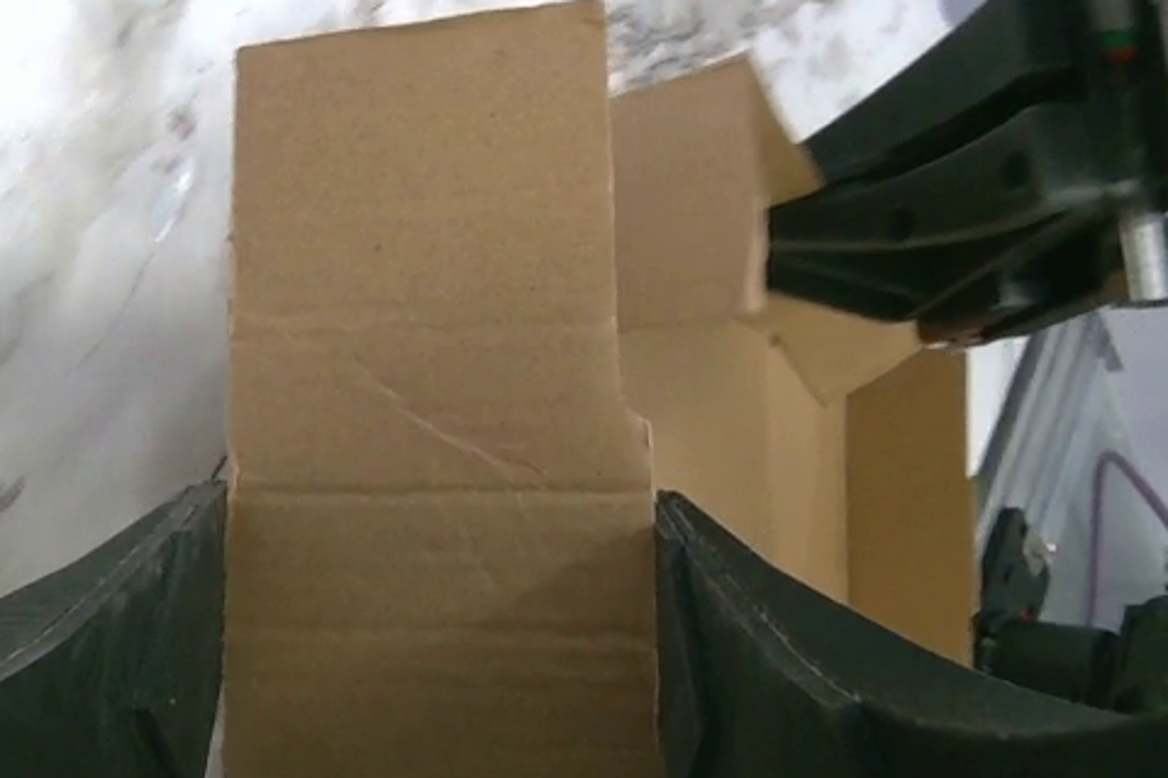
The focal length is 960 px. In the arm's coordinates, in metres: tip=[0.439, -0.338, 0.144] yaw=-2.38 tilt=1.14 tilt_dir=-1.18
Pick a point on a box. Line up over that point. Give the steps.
Box: pixel (466, 318)
Where the gripper would land: (435, 511)
Offset right in the image ~ -0.006 m (as if seen from straight overhead; perspective puts the point's pixel right of the landing spot)
Offset up in the image ~ 0.027 m
Image right, in the arm's axes = (cos(yaw), sin(yaw)) = (cos(-2.38), sin(-2.38)) = (-0.724, -0.690)
Image up, in the arm's axes = (-sin(yaw), cos(yaw)) = (0.690, -0.724)
Move = offset right * image right + offset up * image up = -0.006 * (-0.724, -0.690) + 0.027 * (0.690, -0.724) = (0.023, -0.015) m
New position = tip + move = (0.439, -0.338) + (0.023, -0.015) = (0.462, -0.353) m
Length of the move = sqrt(0.023**2 + (-0.015)**2) = 0.027 m
Lined up before moving (within 0.02 m)? 0.027 >= 0.02, so no
